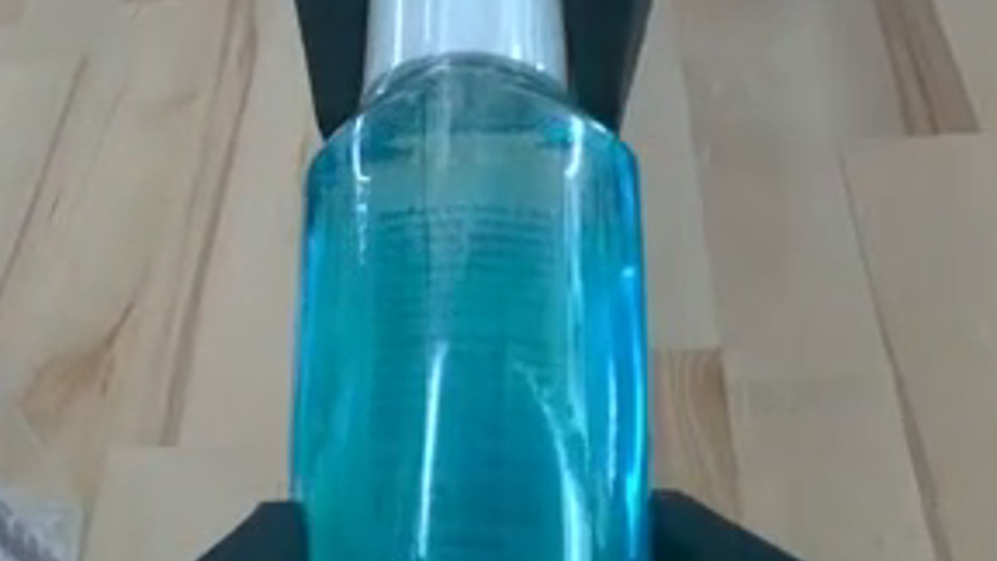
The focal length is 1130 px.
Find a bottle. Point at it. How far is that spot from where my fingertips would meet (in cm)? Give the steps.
Where the fingertips would meet: pixel (481, 529), depth ~ 11.0 cm
Bottle: pixel (472, 448), depth ~ 9.8 cm
Ahead = object depth - fingertip depth = 9.8 - 11.0 = -1.2 cm
Right of the fingertips ~ -0.2 cm
Down from the fingertips ~ -0.9 cm
Total distance = sqrt(ahead**2 + right**2 + down**2) = sqrt((-1.2)**2 + (-0.2)**2 + (-0.9)**2) = 1.5 cm
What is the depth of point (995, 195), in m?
0.333
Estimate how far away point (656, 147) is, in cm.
36.8
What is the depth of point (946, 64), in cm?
36.9
